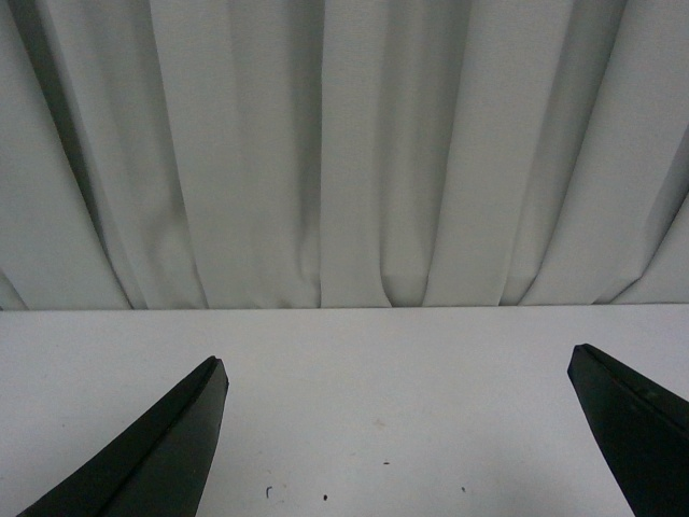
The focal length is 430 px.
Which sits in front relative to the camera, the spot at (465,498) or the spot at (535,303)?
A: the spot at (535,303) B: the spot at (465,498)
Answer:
B: the spot at (465,498)
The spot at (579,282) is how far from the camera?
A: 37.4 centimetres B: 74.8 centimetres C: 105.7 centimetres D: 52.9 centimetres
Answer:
D: 52.9 centimetres
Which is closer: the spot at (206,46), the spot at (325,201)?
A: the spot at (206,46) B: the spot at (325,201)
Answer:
A: the spot at (206,46)
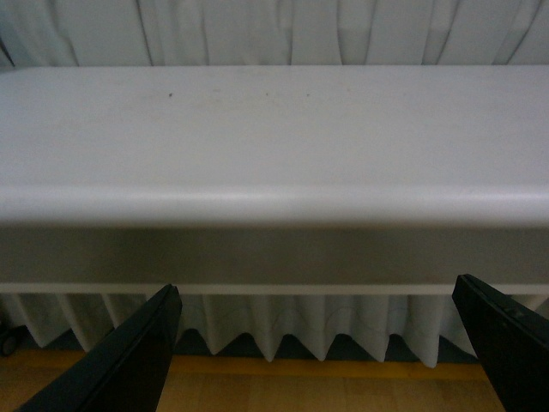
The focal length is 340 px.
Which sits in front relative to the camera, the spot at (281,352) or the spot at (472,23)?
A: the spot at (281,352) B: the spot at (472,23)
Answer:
B: the spot at (472,23)
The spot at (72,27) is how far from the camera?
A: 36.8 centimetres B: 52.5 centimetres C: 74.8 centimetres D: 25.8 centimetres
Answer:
B: 52.5 centimetres
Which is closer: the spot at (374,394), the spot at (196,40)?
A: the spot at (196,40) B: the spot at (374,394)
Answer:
A: the spot at (196,40)
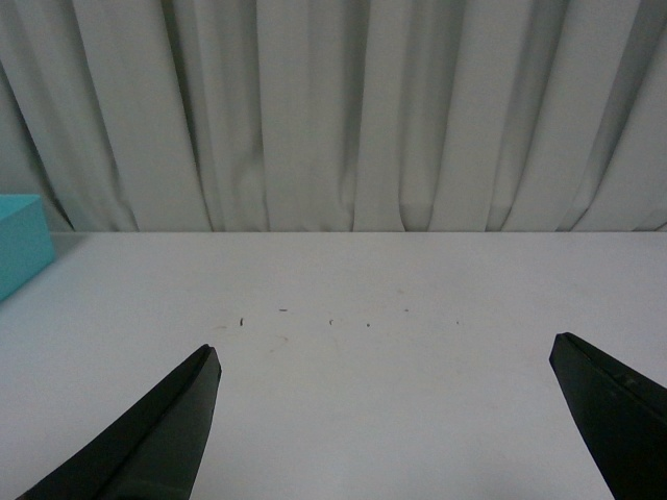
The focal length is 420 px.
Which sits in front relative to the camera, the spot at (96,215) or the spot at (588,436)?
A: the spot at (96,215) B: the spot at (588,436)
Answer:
B: the spot at (588,436)
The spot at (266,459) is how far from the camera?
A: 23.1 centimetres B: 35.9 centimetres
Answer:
B: 35.9 centimetres
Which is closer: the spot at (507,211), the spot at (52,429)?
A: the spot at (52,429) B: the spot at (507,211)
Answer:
A: the spot at (52,429)
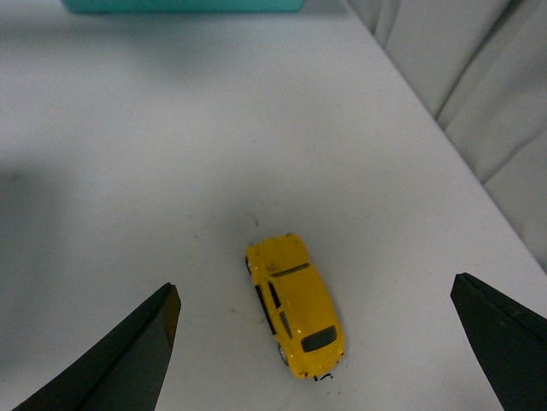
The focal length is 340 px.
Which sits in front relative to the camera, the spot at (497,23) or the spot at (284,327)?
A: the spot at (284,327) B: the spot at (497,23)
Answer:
A: the spot at (284,327)
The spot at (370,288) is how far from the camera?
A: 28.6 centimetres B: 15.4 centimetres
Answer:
A: 28.6 centimetres
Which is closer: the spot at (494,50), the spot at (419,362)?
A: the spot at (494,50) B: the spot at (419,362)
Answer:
B: the spot at (419,362)
